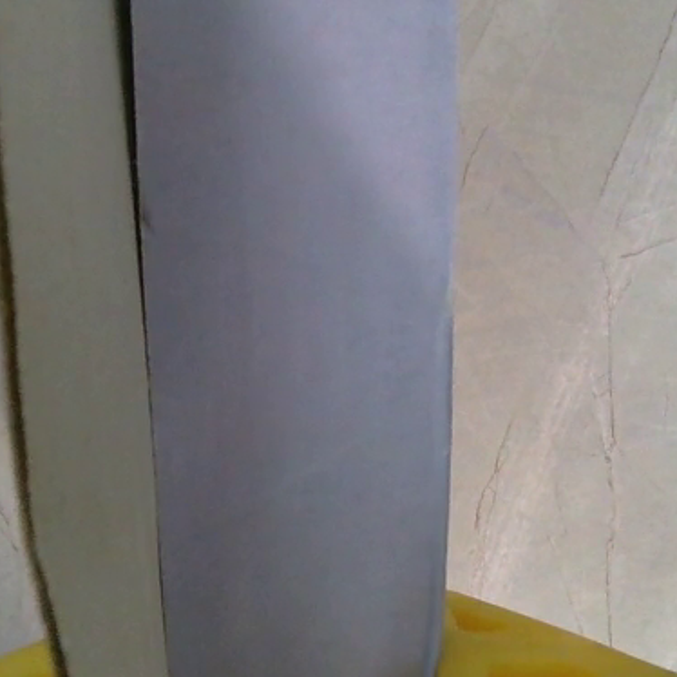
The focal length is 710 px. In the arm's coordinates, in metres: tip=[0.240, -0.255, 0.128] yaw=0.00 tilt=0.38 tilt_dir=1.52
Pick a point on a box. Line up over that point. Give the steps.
Box: at (290, 288)
Going straight down, the gripper lands at: (303, 629)
Offset right in the image: about -0.002 m
Offset up in the image: about 0.044 m
Image right, in the arm's axes = (cos(yaw), sin(yaw)) = (cos(0.00), sin(0.00)) = (1.000, 0.000)
Image up, in the arm's axes = (-sin(yaw), cos(yaw)) = (0.000, 1.000)
Move = offset right * image right + offset up * image up = -0.002 * (1.000, 0.000) + 0.044 * (0.000, 1.000) = (-0.002, 0.044) m
Goal = tip + move = (0.240, -0.255) + (-0.002, 0.044) = (0.238, -0.211) m
Length of the move = sqrt((-0.002)^2 + 0.044^2) = 0.044 m
Lined up to begin with (within 0.02 m)? 0.044 >= 0.02, so no
